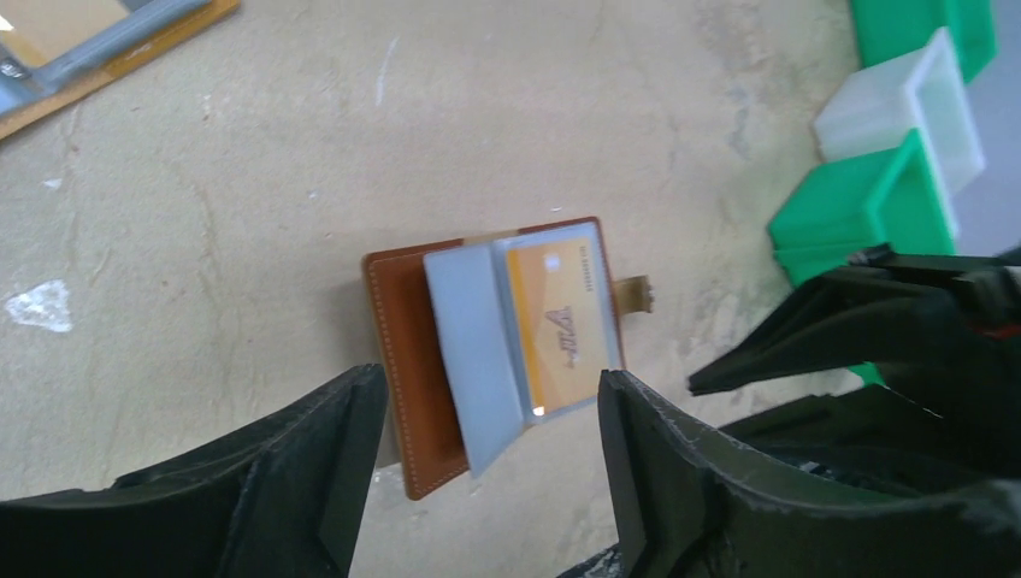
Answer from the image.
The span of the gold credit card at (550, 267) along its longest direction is 8.6 centimetres.
